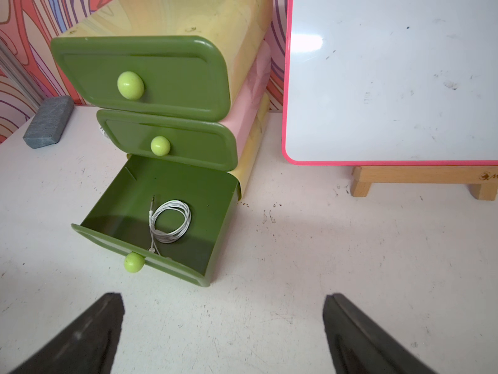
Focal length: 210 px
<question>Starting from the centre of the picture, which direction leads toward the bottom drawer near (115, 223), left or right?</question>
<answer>left</answer>
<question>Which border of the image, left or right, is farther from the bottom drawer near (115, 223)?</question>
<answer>right</answer>
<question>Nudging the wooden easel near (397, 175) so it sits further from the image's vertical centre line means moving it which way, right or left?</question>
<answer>right</answer>
